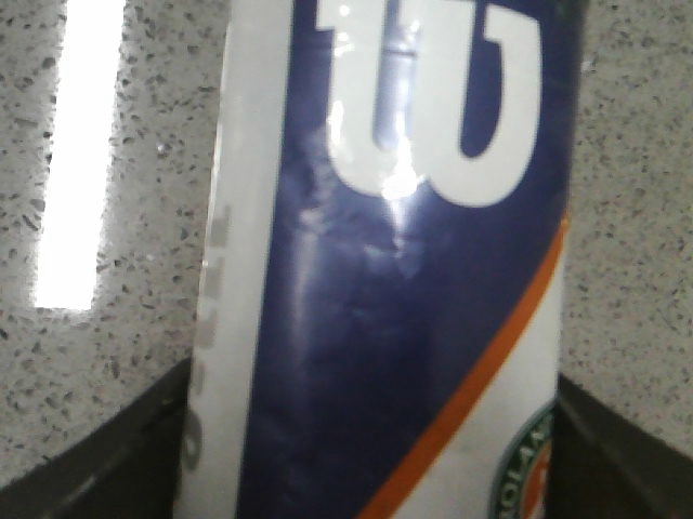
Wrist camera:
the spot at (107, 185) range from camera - 5.3 inches
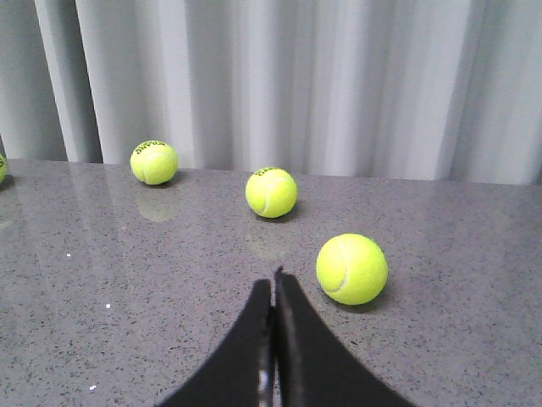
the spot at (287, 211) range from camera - 21.3 inches
